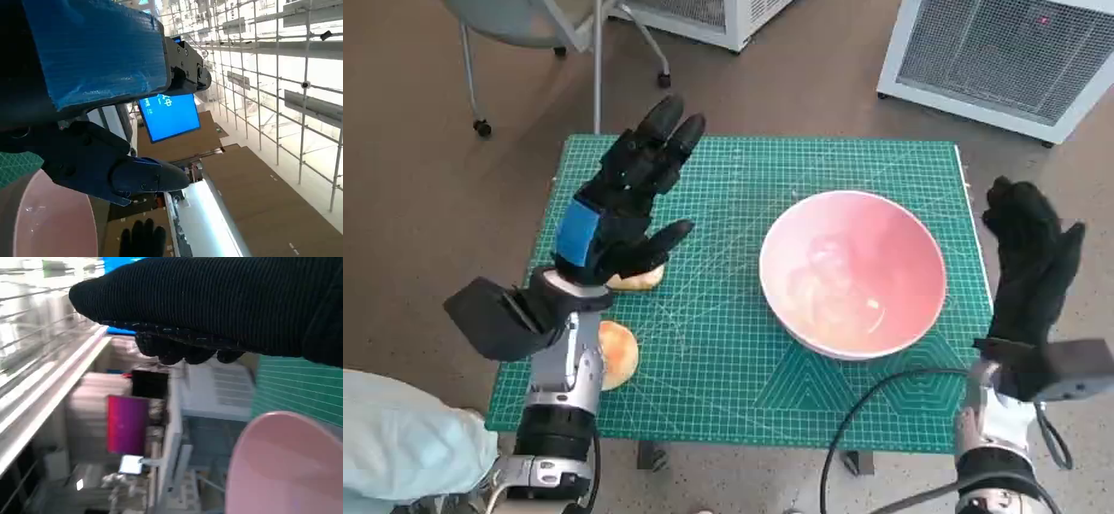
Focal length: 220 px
Prompt: Which is more close to camera, the point at (247, 473) or the point at (316, 489)?
Response: The point at (316, 489), by the look of it.

Prompt: Is the distance from the camera to the point at (291, 443) greater than the distance to the point at (264, 457)? Answer yes or no.
Response: No.

Prompt: The point at (268, 442) is how far from the camera?
Response: I'd estimate 21.9 cm.

